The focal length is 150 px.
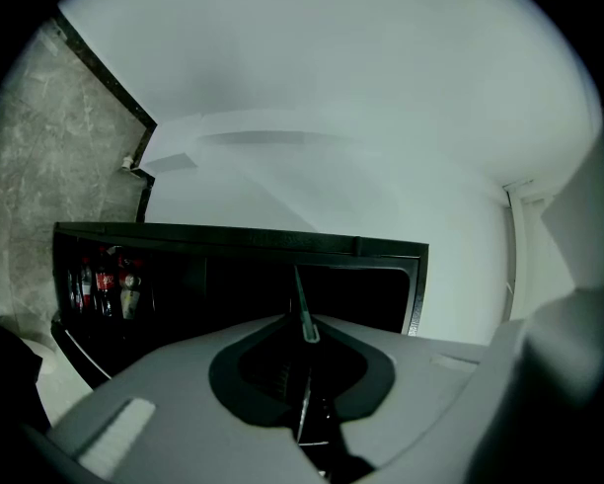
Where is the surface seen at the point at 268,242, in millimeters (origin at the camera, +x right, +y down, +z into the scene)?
(-33, 0, 146)

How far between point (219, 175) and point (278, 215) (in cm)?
30.1

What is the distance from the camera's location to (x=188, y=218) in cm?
50.8

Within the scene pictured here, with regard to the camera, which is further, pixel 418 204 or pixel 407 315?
pixel 418 204

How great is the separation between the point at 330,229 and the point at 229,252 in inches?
17.16

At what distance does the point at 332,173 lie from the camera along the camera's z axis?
21.57 inches

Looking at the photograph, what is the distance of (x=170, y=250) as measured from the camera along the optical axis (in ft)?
0.450

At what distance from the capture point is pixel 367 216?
0.551 meters

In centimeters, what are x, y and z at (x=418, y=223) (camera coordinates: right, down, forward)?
(52.3, -8.3, 56.5)

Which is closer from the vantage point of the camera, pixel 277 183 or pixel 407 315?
pixel 407 315

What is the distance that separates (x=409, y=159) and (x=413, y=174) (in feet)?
0.250

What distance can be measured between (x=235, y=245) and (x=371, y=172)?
62.0 cm

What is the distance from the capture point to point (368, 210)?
0.553m

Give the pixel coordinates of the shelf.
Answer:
(300, 308)

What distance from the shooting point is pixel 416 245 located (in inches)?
6.23

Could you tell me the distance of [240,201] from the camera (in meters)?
0.525

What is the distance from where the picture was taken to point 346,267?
150 mm
